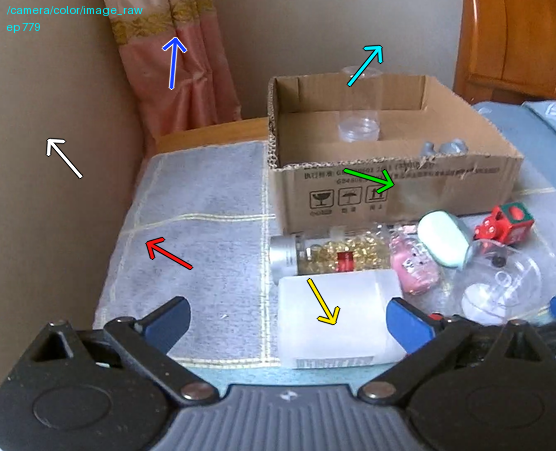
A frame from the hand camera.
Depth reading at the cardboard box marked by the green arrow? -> ~24.3 cm.
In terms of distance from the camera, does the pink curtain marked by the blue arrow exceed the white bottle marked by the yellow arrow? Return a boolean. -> True
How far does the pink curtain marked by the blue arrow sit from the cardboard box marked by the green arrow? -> ~53.6 cm.
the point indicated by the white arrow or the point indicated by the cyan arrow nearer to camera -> The point indicated by the white arrow.
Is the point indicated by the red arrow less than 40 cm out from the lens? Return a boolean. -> True
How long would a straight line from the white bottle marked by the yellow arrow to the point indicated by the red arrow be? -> ~20.0 cm.
